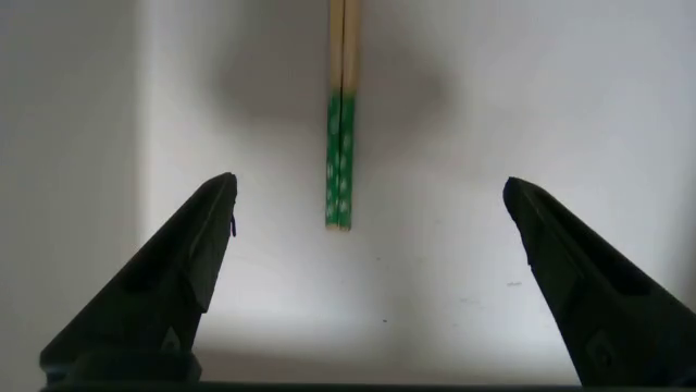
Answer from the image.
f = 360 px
depth of the point at (251, 266)
Measure in inches. Number only.
8.6
Find the depth of the point at (496, 347). Measure in inches. Number only.
9.0
What is the distance between the point at (496, 347) and the point at (676, 88), measured point to point, in inches? Number only.
7.0
What's the range from the camera to the point at (230, 351), in inches? Number only.
9.1
distance camera the point at (348, 340)
Measure in inches. Number only.
9.0
How far from the camera would you say the point at (489, 166) is, in inches? Number only.
7.9
Could you work out the distance between the point at (251, 266) and the point at (230, 351), in inches? Number only.
2.4
